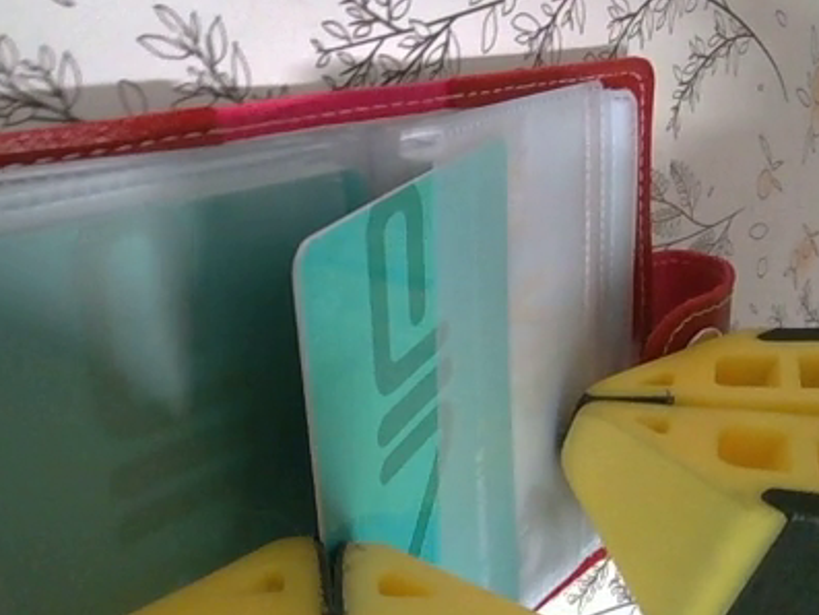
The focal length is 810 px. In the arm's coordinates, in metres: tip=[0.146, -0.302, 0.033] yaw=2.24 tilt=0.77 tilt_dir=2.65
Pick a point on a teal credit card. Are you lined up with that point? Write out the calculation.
Teal credit card: pixel (403, 283)
Spot straight below the gripper: (240, 532)
Offset right in the image ≈ 0.014 m
Offset up in the image ≈ 0.034 m
Image right, in the arm's axes = (cos(yaw), sin(yaw)) = (cos(2.24), sin(2.24)) = (-0.620, 0.784)
Image up, in the arm's axes = (-sin(yaw), cos(yaw)) = (-0.784, -0.620)
Move = offset right × image right + offset up × image up = 0.014 × (-0.620, 0.784) + 0.034 × (-0.784, -0.620) = (-0.035, -0.010) m
Goal = tip + move = (0.146, -0.302) + (-0.035, -0.010) = (0.111, -0.312) m
Length of the move = √((-0.035)² + (-0.010)²) = 0.036 m
Lined up (within 0.02 m)? 0.036 ≥ 0.02, so no
